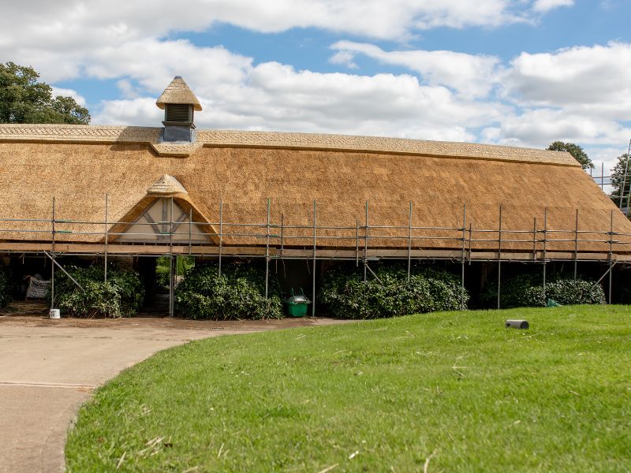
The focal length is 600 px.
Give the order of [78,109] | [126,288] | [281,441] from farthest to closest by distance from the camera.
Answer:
[78,109], [126,288], [281,441]

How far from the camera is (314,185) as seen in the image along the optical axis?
68.0ft

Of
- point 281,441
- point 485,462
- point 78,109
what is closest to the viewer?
point 485,462

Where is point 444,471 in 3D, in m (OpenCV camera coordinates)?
(1.02, 1.86, 4.73)

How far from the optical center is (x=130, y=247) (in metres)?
18.1

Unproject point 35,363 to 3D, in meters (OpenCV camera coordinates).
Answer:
(-5.01, 2.28, 10.69)

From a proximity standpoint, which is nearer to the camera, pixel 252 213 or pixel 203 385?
pixel 203 385

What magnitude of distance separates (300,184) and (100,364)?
11.3m

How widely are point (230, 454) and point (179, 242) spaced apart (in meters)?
13.7

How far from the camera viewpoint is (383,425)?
19.3ft

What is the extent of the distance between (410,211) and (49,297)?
12.0 metres

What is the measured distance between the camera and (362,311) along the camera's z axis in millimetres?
18500

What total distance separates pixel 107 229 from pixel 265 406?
1323 cm

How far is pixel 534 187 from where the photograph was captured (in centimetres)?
2280

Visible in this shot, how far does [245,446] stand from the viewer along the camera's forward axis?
18.6 ft

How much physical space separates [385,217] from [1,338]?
11.8 metres

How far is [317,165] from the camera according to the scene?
2167 centimetres

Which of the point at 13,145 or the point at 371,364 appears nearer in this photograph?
the point at 371,364

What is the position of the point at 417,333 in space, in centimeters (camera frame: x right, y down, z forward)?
(200, 189, 1170)

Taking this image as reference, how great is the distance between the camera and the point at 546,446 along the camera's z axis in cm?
507

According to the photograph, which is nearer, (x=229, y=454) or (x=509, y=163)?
(x=229, y=454)

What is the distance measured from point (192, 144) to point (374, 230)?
24.4ft

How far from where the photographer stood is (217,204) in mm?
19438
